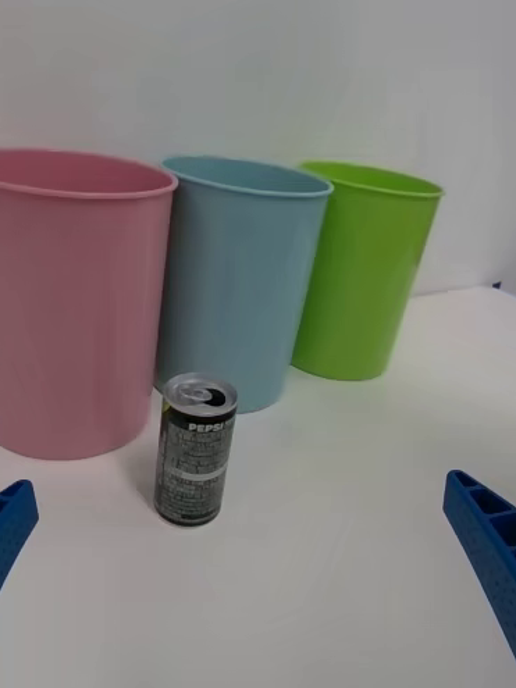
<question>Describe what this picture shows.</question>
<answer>A gripper's blue fingers frame a white surface where a small opened drink can stands in front of pink, blue and green bins.</answer>
<question>How far off is the point at [309, 409] from whoever took this picture (mm)?</question>
<answer>580</answer>
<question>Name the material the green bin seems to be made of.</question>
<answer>Plastic</answer>
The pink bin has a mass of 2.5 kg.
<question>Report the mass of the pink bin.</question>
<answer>The pink bin has a mass of 2.5 kg.</answer>
<question>quick q: the dark metal can near [196, 449] under 600 mm from the cam? (Y/N)</question>
<answer>Y</answer>
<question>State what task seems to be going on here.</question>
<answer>Sorting trash into bins</answer>
<question>I need to know which of the point at [259, 143] and the point at [493, 313] is farther from the camera.</question>
<answer>point at [493, 313]</answer>
<question>What is the depth value of the point at [232, 128] (mm)?</question>
<answer>584</answer>
